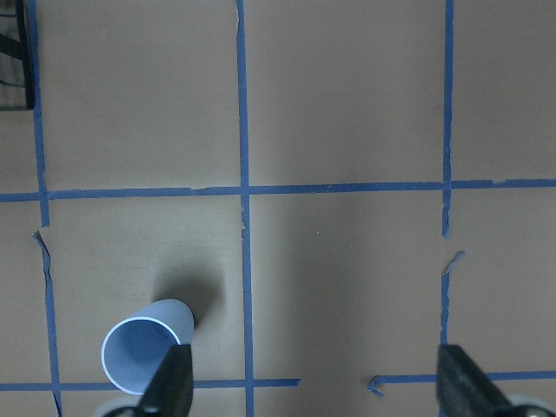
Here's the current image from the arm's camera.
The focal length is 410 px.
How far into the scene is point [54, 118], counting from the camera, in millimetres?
463 mm
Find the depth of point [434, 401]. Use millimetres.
506 mm
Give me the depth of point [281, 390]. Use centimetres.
50.5 cm
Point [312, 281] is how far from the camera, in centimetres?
48.8 cm
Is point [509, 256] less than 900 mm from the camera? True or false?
true
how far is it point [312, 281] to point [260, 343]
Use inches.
3.9 in
